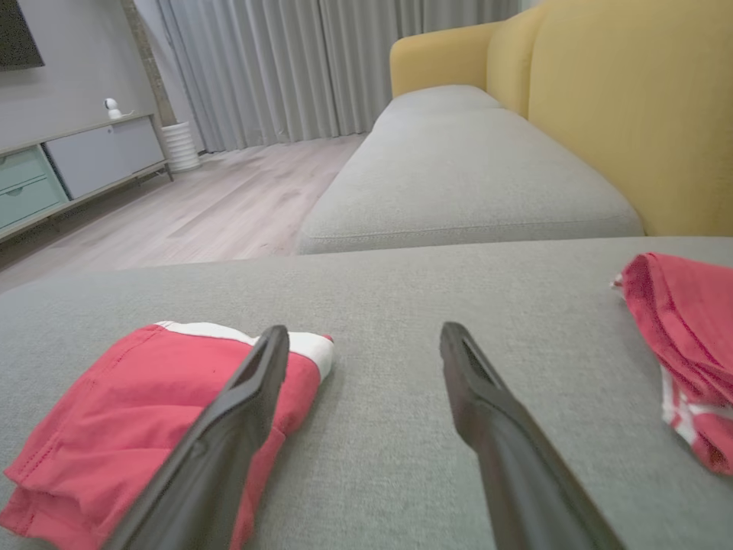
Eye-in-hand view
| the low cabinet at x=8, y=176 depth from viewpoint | 1790 millimeters. |
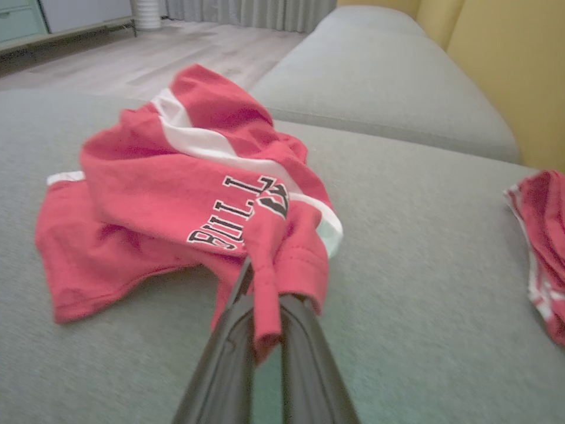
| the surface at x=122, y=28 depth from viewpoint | 2891 millimeters. |
